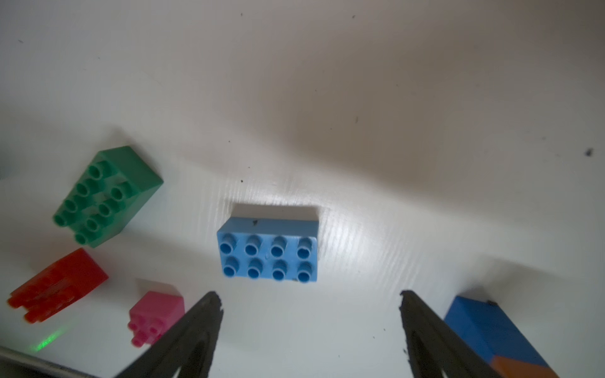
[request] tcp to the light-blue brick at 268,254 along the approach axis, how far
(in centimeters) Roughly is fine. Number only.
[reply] 4
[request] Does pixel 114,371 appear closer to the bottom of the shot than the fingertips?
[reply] Yes.
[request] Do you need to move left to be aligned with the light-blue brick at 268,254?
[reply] Yes.
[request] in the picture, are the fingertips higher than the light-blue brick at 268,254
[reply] No.
